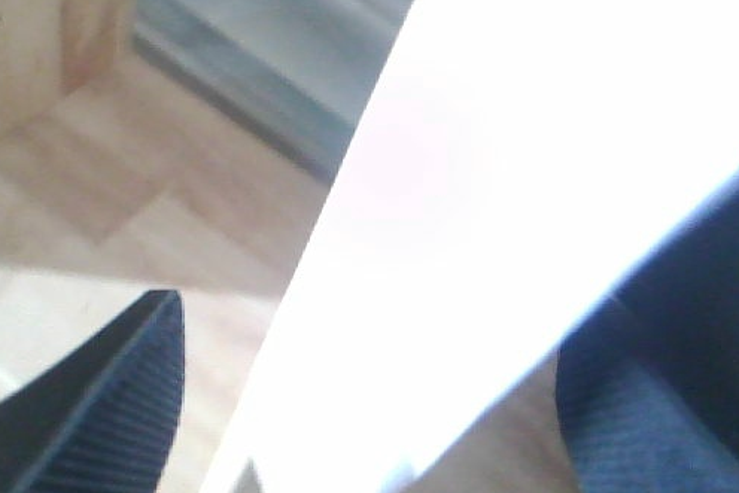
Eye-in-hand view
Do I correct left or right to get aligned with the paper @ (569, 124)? right
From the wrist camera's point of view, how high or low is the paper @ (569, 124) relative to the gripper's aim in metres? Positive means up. 0.046
